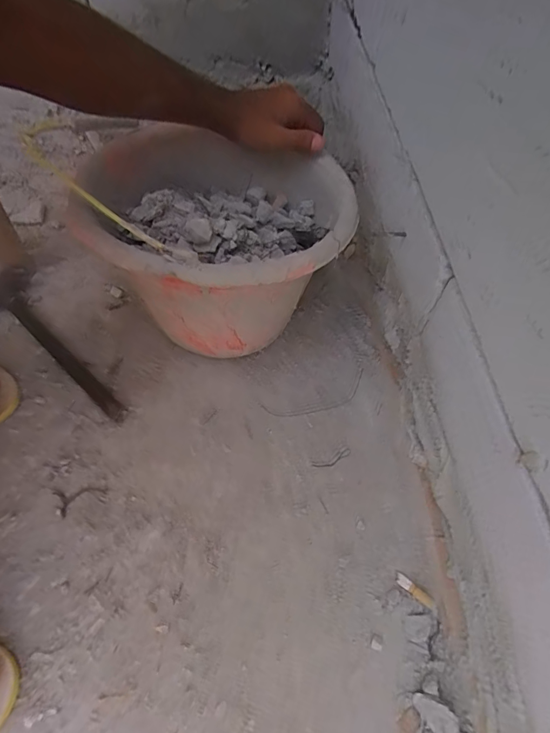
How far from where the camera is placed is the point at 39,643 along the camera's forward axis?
41.0 cm

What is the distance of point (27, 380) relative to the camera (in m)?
0.559

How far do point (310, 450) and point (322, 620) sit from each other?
0.177 metres

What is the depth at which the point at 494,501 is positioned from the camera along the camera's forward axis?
320mm

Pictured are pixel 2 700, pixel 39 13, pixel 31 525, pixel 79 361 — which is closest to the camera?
pixel 39 13

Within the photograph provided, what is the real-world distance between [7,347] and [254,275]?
1.328 feet

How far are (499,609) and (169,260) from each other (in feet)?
1.268

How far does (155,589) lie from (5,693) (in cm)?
14.4

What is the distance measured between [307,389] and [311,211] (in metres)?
0.224

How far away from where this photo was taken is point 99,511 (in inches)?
18.63

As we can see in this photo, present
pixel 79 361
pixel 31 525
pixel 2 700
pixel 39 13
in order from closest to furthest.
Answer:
pixel 39 13 < pixel 2 700 < pixel 31 525 < pixel 79 361

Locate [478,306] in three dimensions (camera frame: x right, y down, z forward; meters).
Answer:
(0.154, -0.046, 0.323)

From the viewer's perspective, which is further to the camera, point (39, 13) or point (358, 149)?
point (358, 149)

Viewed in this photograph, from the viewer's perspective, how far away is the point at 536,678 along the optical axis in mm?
282

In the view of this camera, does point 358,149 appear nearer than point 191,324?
No

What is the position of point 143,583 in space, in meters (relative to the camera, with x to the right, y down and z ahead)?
(-0.135, 0.224, 0.438)

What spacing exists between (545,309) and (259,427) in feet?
1.159

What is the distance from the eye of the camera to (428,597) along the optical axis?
43.1 centimetres

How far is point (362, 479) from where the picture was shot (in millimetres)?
500

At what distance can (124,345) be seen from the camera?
589 mm

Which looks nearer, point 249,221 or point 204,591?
point 204,591

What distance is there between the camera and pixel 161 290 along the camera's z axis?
44.7 centimetres

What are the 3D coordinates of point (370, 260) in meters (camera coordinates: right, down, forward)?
(0.132, -0.145, 0.585)
